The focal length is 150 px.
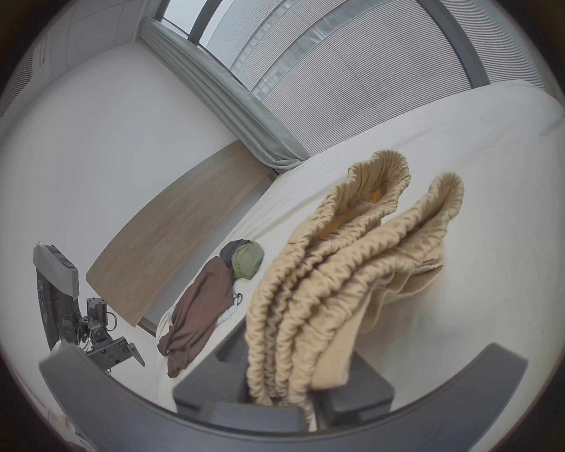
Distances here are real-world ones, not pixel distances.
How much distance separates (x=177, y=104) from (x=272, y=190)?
111.7 cm

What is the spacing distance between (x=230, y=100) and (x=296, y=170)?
743mm

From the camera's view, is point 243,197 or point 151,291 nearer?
point 151,291

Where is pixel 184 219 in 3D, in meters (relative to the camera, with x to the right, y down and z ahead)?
(-0.578, -0.042, 0.811)

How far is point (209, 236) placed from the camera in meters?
0.886

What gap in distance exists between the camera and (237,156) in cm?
109.7

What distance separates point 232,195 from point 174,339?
2.921 ft

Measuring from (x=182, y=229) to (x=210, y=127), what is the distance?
86.2cm

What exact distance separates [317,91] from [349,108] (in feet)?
0.790

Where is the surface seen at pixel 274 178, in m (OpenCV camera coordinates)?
(-0.063, -0.414, 1.272)

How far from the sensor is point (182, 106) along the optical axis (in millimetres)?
912

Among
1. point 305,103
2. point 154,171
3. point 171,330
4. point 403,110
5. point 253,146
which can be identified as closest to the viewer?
point 171,330

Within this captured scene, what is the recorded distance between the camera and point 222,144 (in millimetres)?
1082

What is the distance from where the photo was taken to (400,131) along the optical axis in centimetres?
40.3

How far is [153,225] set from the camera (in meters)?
0.703

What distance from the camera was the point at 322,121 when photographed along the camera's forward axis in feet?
3.080

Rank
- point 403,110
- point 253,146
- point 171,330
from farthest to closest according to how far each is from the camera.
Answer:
point 253,146 > point 403,110 > point 171,330

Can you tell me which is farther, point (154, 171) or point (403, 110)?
point (154, 171)

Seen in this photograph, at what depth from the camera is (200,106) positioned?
1.008 m

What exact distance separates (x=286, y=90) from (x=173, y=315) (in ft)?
4.663

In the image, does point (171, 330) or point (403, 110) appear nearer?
point (171, 330)

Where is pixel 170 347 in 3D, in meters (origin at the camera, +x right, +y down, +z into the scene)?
(-0.325, 0.353, 0.309)

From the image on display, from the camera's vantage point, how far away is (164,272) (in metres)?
0.692
